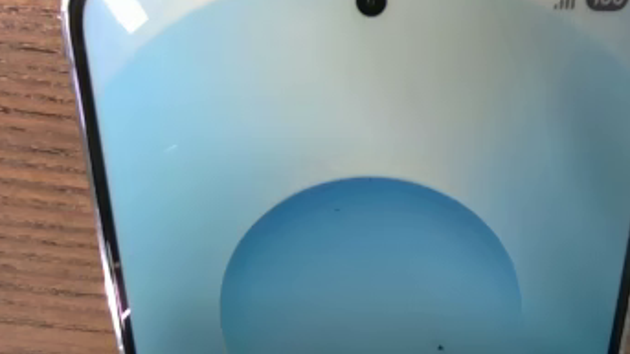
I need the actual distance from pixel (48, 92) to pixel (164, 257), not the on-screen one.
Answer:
Straight line: 2.8 cm.
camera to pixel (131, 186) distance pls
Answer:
About 7.4 cm.
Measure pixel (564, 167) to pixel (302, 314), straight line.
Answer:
3.8 cm
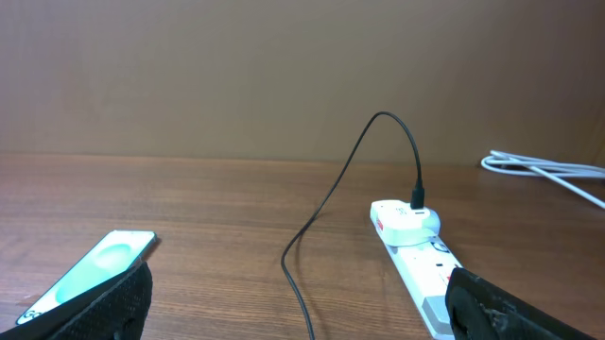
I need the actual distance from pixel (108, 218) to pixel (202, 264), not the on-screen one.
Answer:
Straight line: 19.4 cm.
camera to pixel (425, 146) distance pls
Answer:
About 62.0 cm.
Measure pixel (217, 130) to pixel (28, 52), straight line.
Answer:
39.6 cm
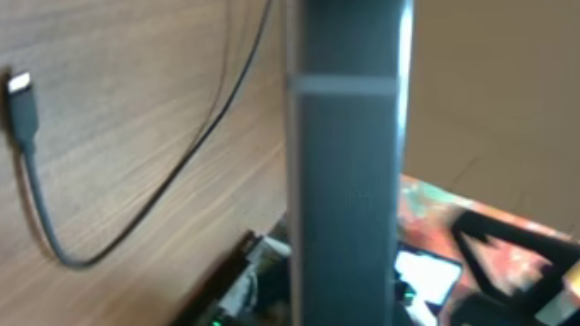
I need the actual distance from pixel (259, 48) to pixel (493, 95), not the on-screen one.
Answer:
Straight line: 53.1 cm.
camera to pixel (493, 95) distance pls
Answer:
About 87.3 cm.
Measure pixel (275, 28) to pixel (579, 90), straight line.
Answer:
56.0 cm
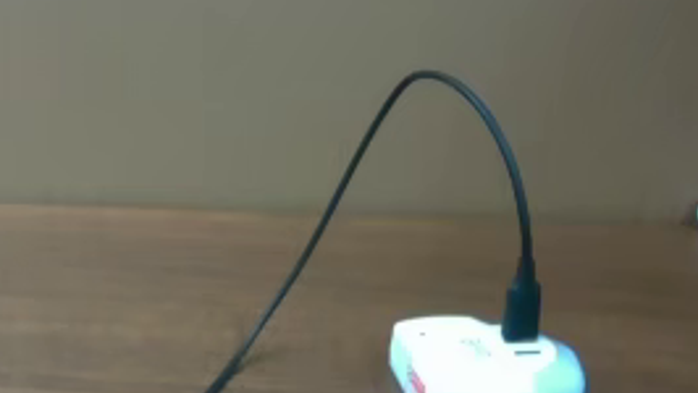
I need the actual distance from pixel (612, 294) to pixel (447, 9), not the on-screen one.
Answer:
Straight line: 21.5 cm.
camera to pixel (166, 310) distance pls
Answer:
About 49.3 cm.
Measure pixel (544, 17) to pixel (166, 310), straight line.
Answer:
32.3 cm
